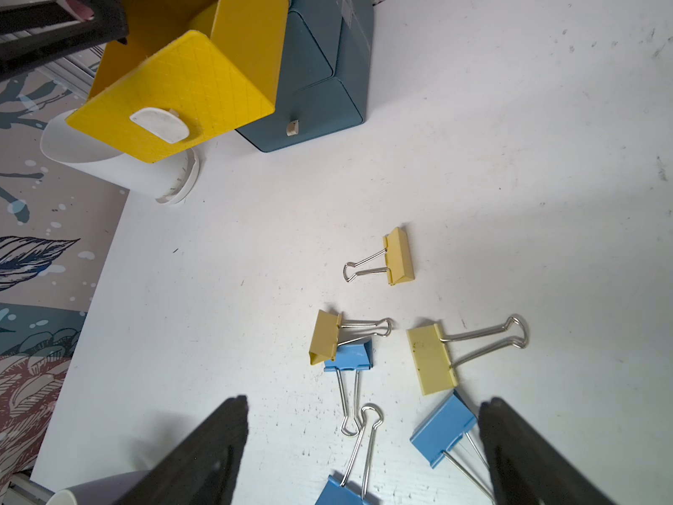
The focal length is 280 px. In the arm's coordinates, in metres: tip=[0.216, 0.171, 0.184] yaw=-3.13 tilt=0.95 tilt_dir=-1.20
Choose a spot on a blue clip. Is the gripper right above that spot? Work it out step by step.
Blue clip: at (450, 421)
Where the gripper would land: (450, 393)
Gap right in the picture ~ -0.001 m
Gap up in the picture ~ -0.019 m
Picture right, in the arm's axes = (cos(yaw), sin(yaw)) = (cos(-3.13), sin(-3.13)) = (-1.000, -0.012)
Picture up, in the arm's axes = (-sin(yaw), cos(yaw)) = (0.012, -1.000)
Move = gap right * picture right + gap up * picture up = -0.001 * (-1.000, -0.012) + (-0.019) * (0.012, -1.000) = (0.001, 0.019) m
New position = tip + move = (0.216, 0.171) + (0.001, 0.019) = (0.217, 0.190) m
Length of the move = sqrt(0.001**2 + 0.019**2) = 0.019 m
Lined up (within 0.02 m)? 0.019 < 0.02, so yes
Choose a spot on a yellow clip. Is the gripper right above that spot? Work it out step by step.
Yellow clip: at (397, 269)
Where the gripper would land: (450, 393)
Gap right in the picture ~ -0.040 m
Gap up in the picture ~ 0.106 m
Picture right, in the arm's axes = (cos(yaw), sin(yaw)) = (cos(-3.13), sin(-3.13)) = (-1.000, -0.012)
Picture up, in the arm's axes = (-sin(yaw), cos(yaw)) = (0.012, -1.000)
Move = gap right * picture right + gap up * picture up = -0.040 * (-1.000, -0.012) + 0.106 * (0.012, -1.000) = (0.041, -0.106) m
New position = tip + move = (0.216, 0.171) + (0.041, -0.106) = (0.257, 0.065) m
Length of the move = sqrt(0.041**2 + (-0.106)**2) = 0.114 m
Lined up (within 0.02 m)? 0.114 >= 0.02, so no
